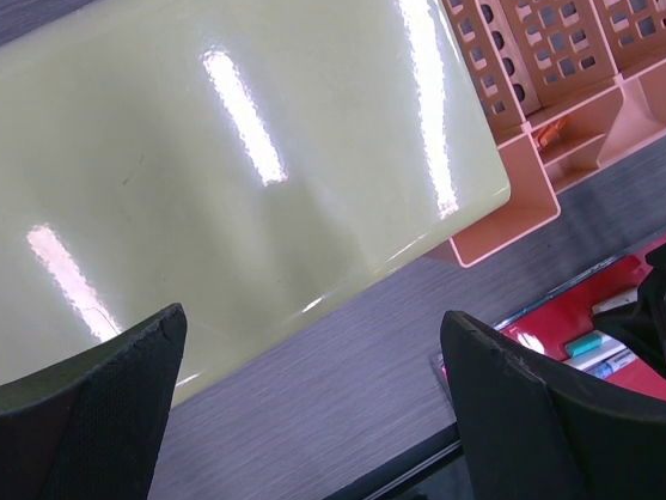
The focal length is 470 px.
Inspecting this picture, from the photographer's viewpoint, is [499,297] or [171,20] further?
[499,297]

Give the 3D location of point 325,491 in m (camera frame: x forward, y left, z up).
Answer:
(0.399, 0.006, -0.207)

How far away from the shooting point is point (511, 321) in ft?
1.378

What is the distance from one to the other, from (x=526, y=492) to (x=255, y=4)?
0.173 metres

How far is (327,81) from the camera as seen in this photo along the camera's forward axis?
7.24 inches

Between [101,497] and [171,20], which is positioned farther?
[171,20]

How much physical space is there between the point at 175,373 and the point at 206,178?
75 millimetres

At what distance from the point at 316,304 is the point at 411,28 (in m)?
0.120

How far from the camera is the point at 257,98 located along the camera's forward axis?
0.582 feet

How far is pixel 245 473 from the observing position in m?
0.383

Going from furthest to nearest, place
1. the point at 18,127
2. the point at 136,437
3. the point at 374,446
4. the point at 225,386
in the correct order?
the point at 374,446, the point at 225,386, the point at 18,127, the point at 136,437

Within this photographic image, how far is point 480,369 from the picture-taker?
4.58 inches

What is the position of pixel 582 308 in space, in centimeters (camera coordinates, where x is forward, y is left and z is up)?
(42.7, -22.8, -5.3)

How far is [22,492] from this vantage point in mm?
65

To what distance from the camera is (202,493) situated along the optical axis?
37.7 centimetres

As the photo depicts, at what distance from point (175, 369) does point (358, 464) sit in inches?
12.37

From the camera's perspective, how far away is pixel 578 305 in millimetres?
427

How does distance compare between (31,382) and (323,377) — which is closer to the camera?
(31,382)

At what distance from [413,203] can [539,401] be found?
0.126 m

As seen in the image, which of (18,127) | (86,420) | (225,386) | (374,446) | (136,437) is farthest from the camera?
(374,446)

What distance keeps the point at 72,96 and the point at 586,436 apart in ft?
0.581

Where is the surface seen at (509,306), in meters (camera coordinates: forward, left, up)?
(0.423, -0.160, -0.051)

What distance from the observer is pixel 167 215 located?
0.176 m
